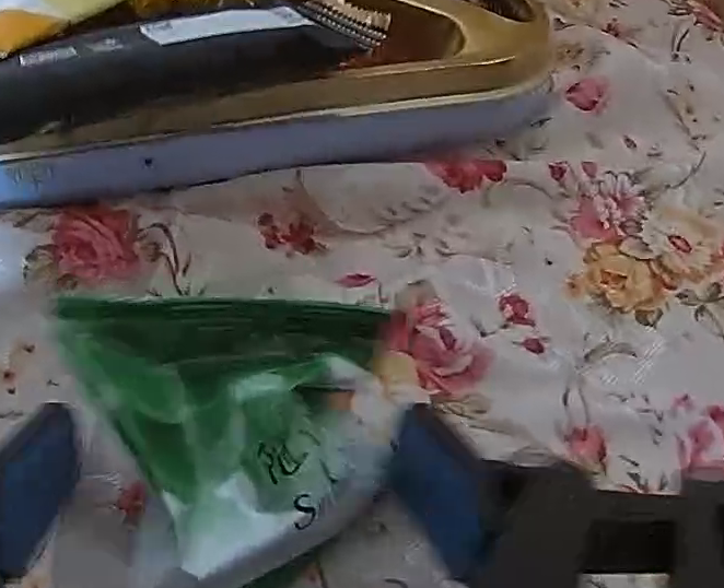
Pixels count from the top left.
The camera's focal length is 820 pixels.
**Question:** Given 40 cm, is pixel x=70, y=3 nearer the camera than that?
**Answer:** yes

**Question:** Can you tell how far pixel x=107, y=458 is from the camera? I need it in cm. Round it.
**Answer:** 17 cm

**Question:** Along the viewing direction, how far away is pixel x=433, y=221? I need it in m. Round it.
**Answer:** 0.22 m

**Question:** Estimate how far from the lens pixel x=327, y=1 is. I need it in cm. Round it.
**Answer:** 21 cm

